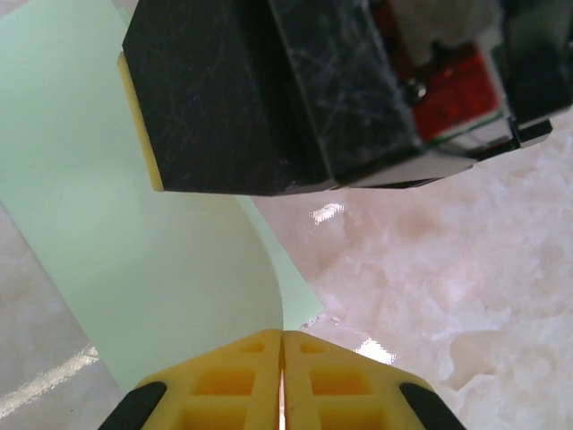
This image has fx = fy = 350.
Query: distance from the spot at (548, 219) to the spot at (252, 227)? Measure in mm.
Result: Straight-line distance, the spot at (548, 219) to the spot at (252, 227): 199 millimeters.
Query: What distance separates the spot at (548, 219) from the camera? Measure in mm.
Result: The range from the camera to the spot at (548, 219) is 231 millimeters.
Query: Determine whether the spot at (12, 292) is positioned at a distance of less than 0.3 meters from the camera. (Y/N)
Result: Y
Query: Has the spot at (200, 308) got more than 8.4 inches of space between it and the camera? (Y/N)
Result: N
